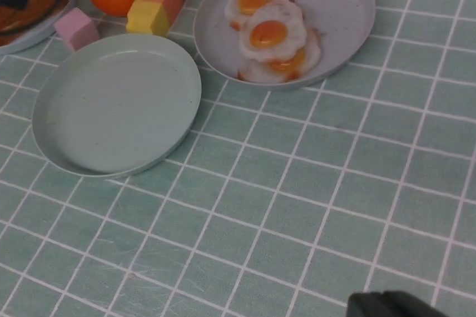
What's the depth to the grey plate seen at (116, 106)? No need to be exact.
0.55 m from the camera.

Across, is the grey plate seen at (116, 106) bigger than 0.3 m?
No

